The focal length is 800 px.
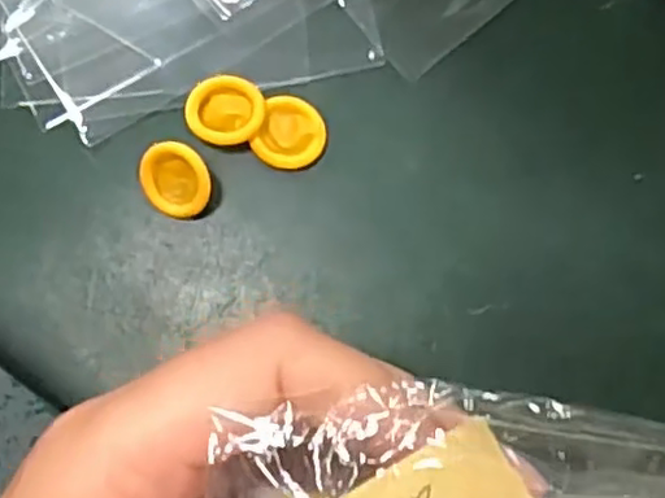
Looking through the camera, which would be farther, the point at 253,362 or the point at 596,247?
the point at 596,247

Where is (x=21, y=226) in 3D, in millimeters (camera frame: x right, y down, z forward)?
(-86, -6, 219)

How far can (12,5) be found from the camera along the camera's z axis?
21.7 centimetres

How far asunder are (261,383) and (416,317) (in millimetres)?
77

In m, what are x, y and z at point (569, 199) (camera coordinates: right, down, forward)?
(0.063, -0.013, 0.215)

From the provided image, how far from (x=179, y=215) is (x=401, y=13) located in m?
0.083

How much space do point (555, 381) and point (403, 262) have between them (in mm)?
49

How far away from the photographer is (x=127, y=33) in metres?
0.222

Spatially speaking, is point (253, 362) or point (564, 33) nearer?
point (253, 362)

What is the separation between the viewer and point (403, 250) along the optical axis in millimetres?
214

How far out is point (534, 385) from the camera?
0.206 meters

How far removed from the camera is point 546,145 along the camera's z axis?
8.57 inches

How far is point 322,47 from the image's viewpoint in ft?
0.733

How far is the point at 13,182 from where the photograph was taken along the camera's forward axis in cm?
22.1

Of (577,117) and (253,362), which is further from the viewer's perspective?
(577,117)

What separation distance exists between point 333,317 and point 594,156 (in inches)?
3.22

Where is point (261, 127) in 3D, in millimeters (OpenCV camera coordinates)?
(-19, -33, 216)

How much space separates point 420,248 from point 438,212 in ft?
0.036

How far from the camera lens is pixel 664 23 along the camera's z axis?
21.8 centimetres

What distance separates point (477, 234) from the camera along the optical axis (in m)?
0.214

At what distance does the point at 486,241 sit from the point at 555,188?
0.023 m
